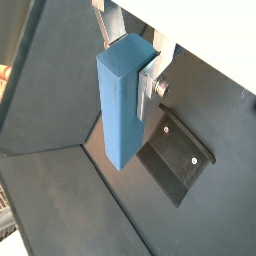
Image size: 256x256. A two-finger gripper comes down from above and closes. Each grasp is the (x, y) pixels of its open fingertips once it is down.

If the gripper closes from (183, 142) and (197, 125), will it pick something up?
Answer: Yes

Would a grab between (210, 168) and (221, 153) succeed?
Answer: No

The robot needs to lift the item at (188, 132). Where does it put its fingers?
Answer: [[183, 138], [192, 124]]

